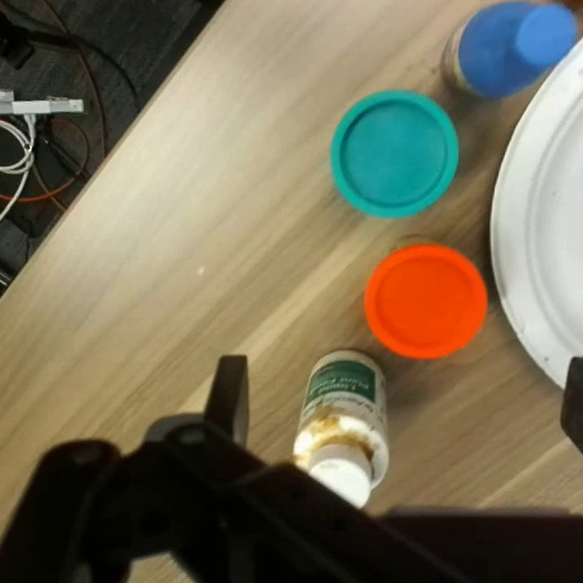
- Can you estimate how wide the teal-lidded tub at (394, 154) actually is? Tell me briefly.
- Just about 50 millimetres.
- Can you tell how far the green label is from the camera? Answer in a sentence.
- The depth is 286 millimetres.
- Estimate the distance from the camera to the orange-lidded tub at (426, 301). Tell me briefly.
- 258 millimetres from the camera.
